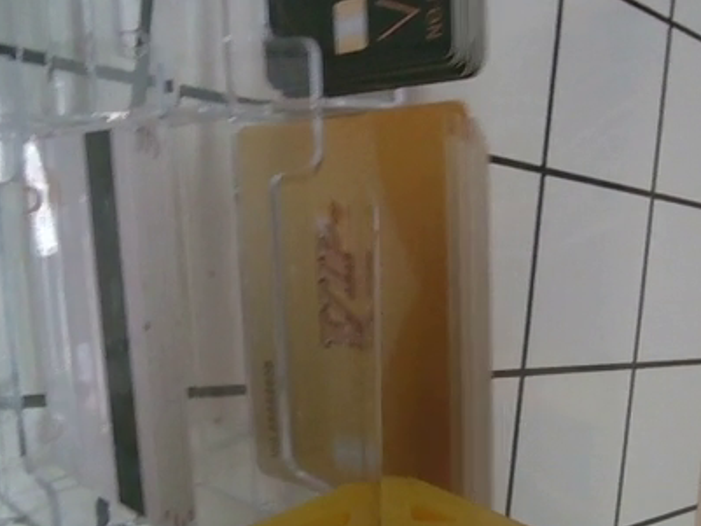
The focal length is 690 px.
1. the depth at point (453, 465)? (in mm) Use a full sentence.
From the viewpoint of this photo, point (453, 465) is 139 mm away.
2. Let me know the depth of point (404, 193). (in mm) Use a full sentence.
In camera coordinates, point (404, 193) has a depth of 140 mm.
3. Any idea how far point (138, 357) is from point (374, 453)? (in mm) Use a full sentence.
The vector from point (138, 357) to point (374, 453) has a length of 55 mm.
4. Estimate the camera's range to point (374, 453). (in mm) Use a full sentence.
The scene depth at point (374, 453) is 152 mm.
